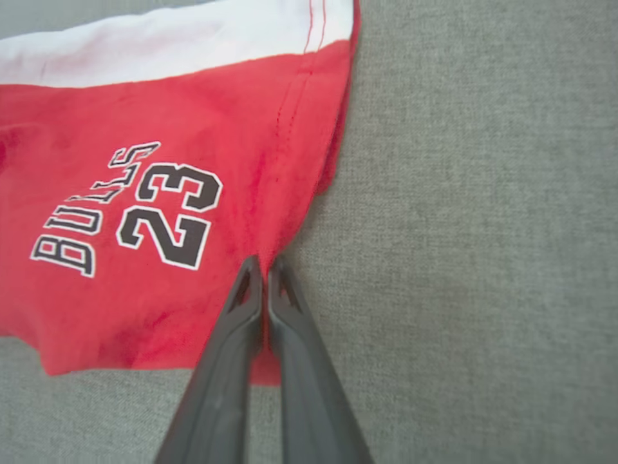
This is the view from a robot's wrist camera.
**Question:** Camera distance of point (176, 437)? Use inches.
**Answer:** approx. 1.9 inches

**Question:** Camera distance of point (503, 345)? Use inches.
**Answer:** approx. 3.6 inches

**Question:** Camera distance of point (355, 182)? Use inches.
**Answer:** approx. 4.4 inches

**Question:** Camera distance of point (318, 245)? Use inches.
**Answer:** approx. 4.3 inches

